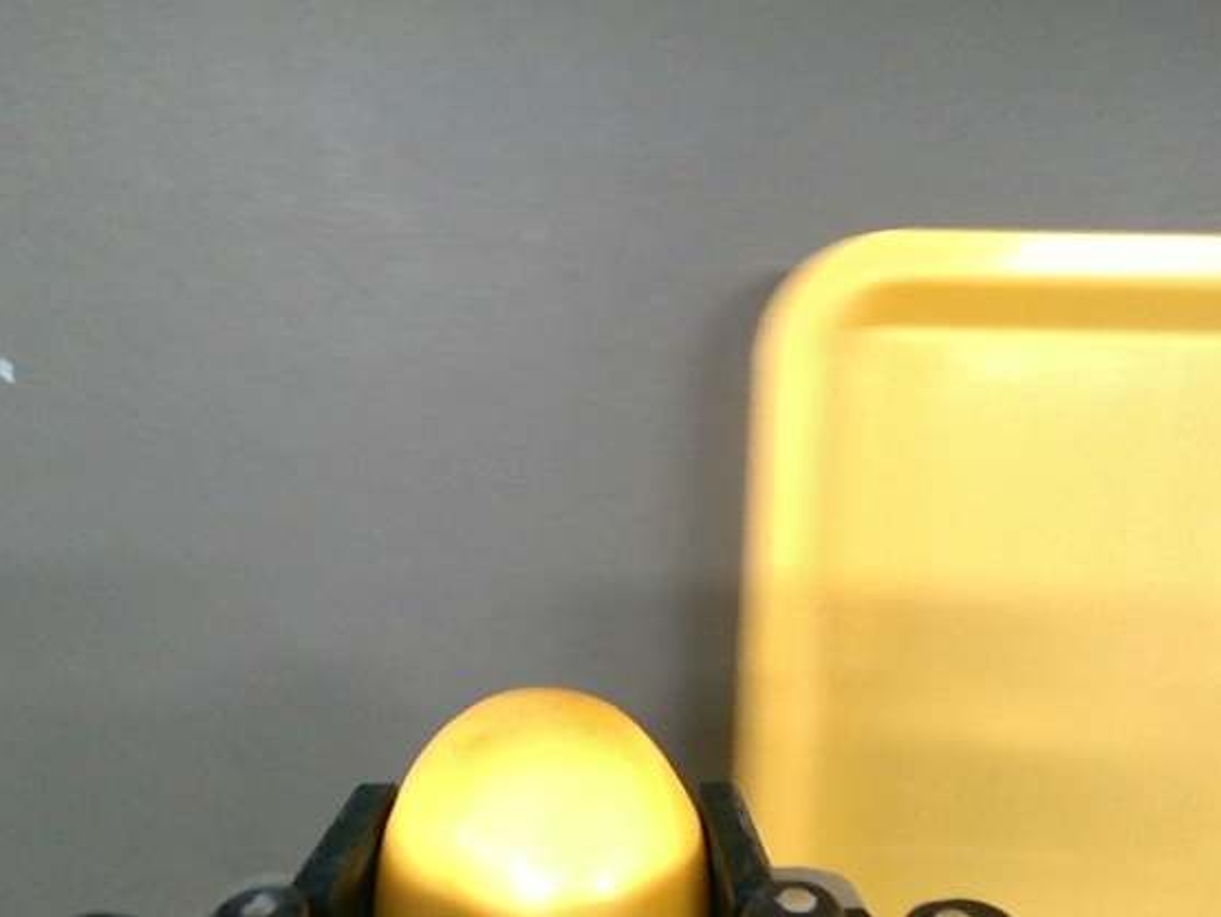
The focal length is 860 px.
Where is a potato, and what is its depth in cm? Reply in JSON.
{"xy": [532, 882], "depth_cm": 12.3}
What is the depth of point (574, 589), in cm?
28.2
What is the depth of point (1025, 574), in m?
0.28
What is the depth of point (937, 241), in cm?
24.0
